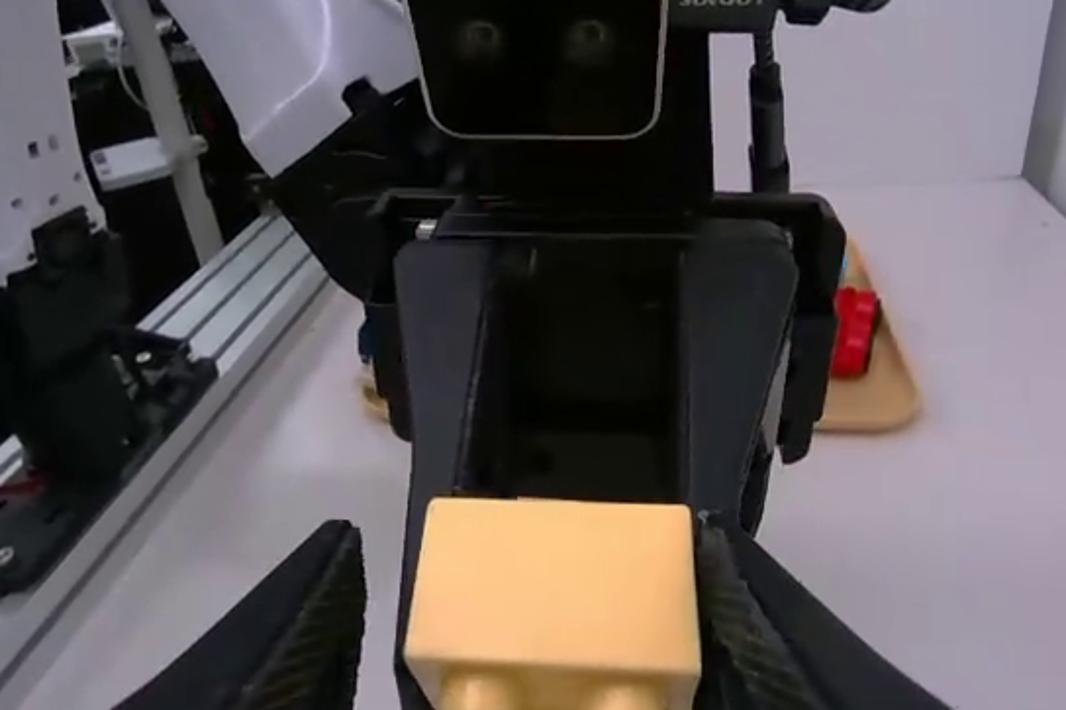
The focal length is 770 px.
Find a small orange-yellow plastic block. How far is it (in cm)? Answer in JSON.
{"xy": [553, 630], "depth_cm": 8.3}
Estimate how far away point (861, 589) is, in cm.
37.7
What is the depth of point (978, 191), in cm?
75.9
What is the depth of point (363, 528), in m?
0.456
